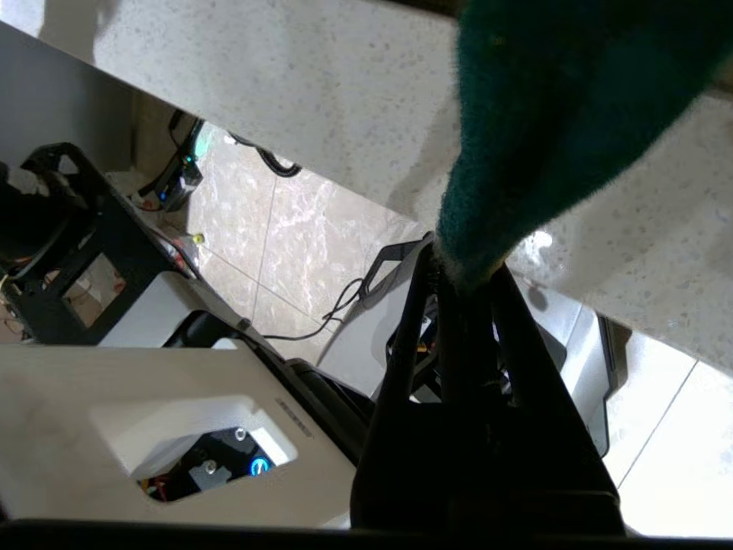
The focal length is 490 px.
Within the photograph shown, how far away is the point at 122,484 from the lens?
22.1 cm

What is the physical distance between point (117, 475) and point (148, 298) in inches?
10.00

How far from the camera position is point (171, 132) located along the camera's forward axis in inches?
63.67

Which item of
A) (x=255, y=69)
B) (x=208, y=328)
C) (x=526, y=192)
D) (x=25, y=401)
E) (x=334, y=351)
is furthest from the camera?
(x=334, y=351)

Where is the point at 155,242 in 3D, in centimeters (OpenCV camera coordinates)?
(-19.4, -3.0, 47.7)

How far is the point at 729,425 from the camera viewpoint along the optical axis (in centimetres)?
94.8

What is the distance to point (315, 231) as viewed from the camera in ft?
4.74

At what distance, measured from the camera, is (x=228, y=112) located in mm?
352

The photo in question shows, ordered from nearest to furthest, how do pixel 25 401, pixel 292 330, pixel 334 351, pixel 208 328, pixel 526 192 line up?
pixel 526 192, pixel 25 401, pixel 208 328, pixel 334 351, pixel 292 330

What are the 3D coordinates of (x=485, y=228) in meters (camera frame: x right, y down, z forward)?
(0.026, -0.010, 0.107)

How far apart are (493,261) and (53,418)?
0.684ft

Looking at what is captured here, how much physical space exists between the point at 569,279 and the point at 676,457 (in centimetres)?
105.3

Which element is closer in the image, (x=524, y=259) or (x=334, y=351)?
(x=524, y=259)

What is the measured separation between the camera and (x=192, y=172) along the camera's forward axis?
1620mm

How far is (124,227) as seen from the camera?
19.14 inches

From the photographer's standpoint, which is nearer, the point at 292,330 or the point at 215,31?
the point at 215,31

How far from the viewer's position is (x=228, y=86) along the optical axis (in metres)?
0.35

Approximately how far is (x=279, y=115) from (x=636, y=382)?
1.02 meters

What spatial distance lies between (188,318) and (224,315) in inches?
1.15

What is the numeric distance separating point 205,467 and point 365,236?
37.88 inches

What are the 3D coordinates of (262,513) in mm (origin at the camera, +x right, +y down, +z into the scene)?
(-56, 128, 270)

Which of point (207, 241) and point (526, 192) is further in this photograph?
point (207, 241)

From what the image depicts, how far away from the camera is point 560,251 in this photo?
0.753 feet
